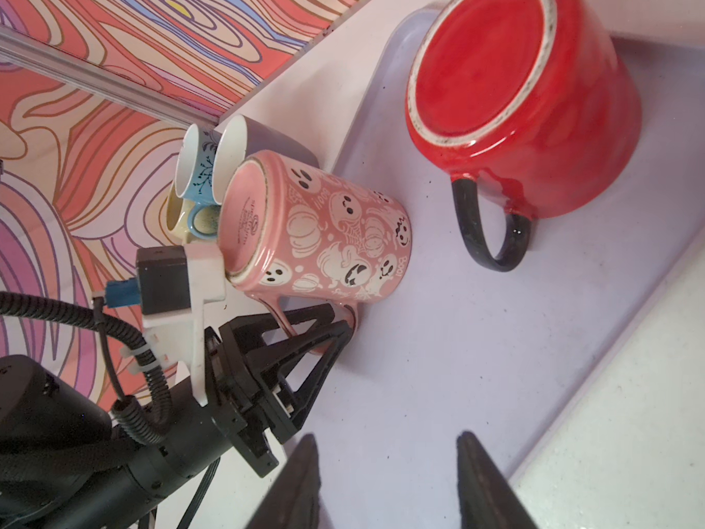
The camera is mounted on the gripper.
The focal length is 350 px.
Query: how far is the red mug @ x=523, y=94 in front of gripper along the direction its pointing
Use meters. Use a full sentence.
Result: The gripper's remaining advance to be level with the red mug @ x=523, y=94 is 0.076 meters.
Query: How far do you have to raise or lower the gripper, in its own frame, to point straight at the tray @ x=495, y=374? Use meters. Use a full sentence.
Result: The TCP, moving up or down in the gripper's own frame to center on the tray @ x=495, y=374, needs to go 0.067 meters down.
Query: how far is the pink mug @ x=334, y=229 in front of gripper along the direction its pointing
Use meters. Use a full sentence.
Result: The gripper's remaining advance to be level with the pink mug @ x=334, y=229 is 0.147 meters.
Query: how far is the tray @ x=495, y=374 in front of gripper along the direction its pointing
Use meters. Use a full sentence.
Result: The gripper's remaining advance to be level with the tray @ x=495, y=374 is 0.092 meters.
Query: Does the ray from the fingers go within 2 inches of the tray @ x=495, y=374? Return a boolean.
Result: false
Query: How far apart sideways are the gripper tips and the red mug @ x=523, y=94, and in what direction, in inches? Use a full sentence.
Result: The lateral move that lines the hand up with the red mug @ x=523, y=94 is 2.1 inches to the right.
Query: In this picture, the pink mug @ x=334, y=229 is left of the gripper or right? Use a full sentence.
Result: In this image, the pink mug @ x=334, y=229 sits on the gripper's left.
